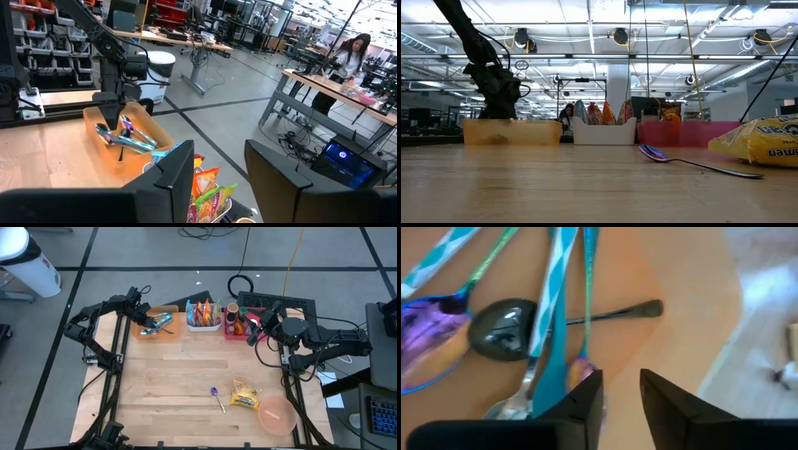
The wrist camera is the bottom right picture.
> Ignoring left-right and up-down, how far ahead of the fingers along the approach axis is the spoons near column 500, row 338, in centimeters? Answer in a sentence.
The approach-axis offset between the TCP and the spoons near column 500, row 338 is 1.1 centimeters.
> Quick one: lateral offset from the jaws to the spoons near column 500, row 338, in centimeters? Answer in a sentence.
To line the gripper up with the spoons near column 500, row 338, it needs to move 6.8 centimeters left.
